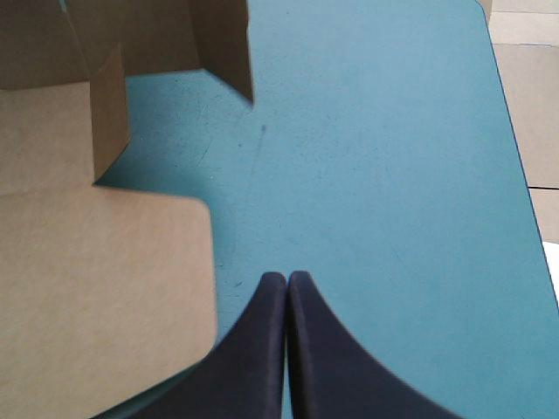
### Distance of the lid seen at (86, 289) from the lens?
351 mm.

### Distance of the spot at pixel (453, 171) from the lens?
502 mm.

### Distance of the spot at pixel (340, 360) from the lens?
76 mm.

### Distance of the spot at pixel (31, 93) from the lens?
402 mm.

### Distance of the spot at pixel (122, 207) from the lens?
397 mm.

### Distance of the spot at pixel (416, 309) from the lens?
404 mm.

